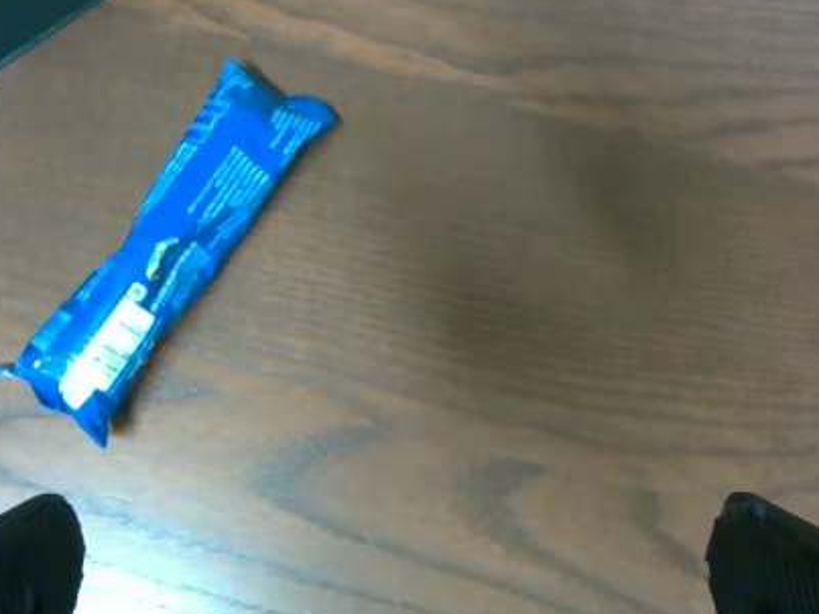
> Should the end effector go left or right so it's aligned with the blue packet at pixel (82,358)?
left
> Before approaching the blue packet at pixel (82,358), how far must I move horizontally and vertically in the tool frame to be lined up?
4.9 inches left, then 2.3 inches down.
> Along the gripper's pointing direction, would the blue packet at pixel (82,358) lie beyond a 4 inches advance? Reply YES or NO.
YES.
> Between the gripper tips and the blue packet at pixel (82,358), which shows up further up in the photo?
The blue packet at pixel (82,358).
